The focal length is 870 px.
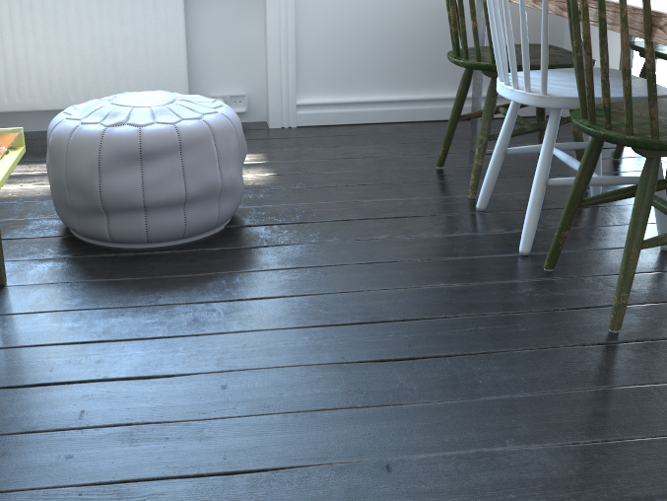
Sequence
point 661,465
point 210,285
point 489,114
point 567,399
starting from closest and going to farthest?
point 661,465, point 567,399, point 210,285, point 489,114

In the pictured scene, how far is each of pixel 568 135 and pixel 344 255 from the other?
1.64 meters

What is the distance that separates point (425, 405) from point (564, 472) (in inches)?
11.8

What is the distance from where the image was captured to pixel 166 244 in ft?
8.22

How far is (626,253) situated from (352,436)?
0.79 metres

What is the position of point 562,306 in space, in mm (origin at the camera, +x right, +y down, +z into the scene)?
(552, 132, 2145)

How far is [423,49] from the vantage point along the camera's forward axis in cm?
382

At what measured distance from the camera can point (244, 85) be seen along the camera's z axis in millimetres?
3856

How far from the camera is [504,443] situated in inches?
63.6

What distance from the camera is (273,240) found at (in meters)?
2.55

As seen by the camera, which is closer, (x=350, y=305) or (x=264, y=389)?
(x=264, y=389)

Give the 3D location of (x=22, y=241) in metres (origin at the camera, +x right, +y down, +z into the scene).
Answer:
(-0.92, -0.03, 2.54)

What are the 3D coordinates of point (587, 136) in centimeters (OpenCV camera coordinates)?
(106, -48, 366)

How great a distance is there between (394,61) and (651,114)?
81.2 inches

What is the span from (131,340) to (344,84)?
2.13 m

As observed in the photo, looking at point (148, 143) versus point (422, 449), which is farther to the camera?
point (148, 143)

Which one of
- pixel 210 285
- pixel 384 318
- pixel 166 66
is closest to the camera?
pixel 384 318

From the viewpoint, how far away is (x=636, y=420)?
1.69 metres

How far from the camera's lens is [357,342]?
6.46ft

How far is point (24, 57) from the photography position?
357cm

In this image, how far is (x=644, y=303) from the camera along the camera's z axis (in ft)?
7.10

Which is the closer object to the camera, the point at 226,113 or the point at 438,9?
the point at 226,113

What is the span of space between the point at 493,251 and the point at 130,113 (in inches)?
43.4
